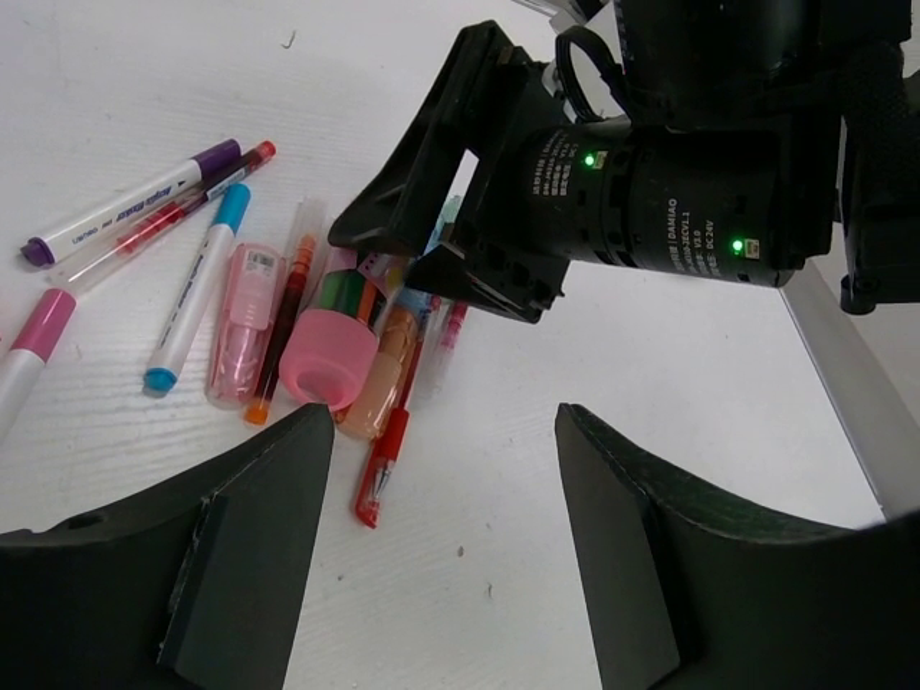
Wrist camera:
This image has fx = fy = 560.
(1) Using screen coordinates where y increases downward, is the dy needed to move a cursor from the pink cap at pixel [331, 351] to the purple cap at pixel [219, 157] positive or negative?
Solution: negative
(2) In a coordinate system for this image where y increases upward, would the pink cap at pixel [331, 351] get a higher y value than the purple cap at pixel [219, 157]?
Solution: no
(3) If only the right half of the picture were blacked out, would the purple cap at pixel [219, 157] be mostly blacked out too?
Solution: no
